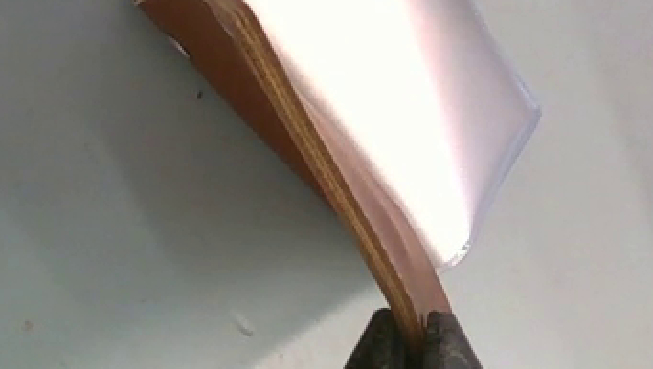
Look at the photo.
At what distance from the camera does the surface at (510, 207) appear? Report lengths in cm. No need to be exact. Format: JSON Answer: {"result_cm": 25}
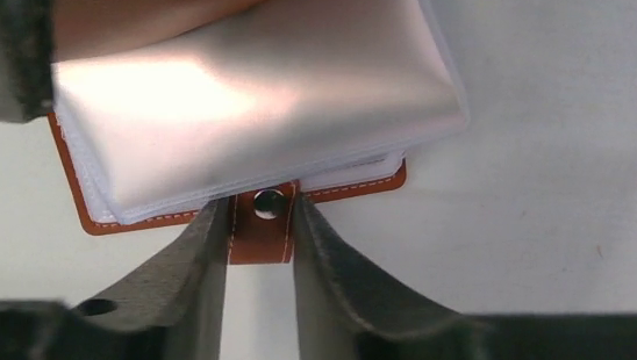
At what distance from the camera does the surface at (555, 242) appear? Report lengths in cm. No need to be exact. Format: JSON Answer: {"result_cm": 19}
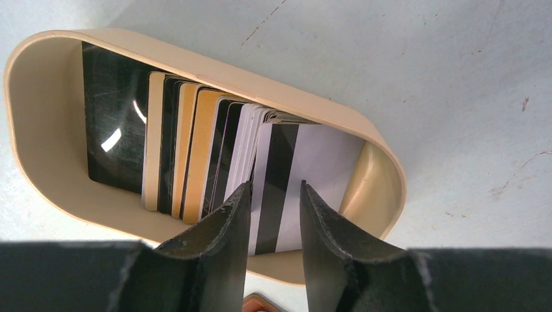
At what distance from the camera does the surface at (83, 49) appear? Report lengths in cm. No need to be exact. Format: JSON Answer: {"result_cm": 13}
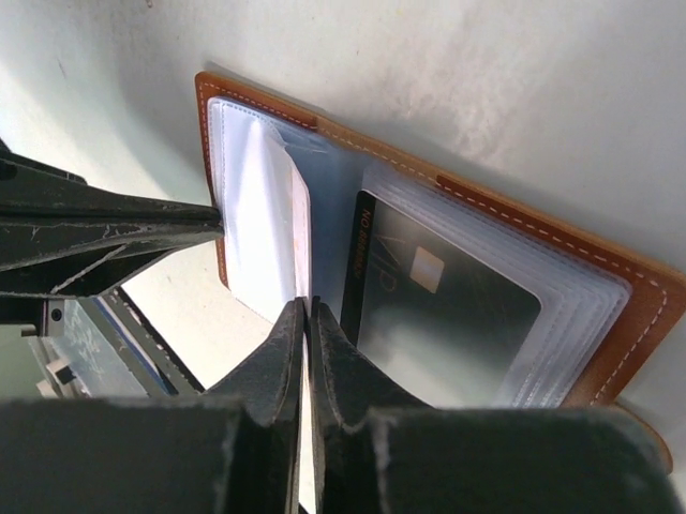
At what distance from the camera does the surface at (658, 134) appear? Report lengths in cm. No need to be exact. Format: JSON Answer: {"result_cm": 9}
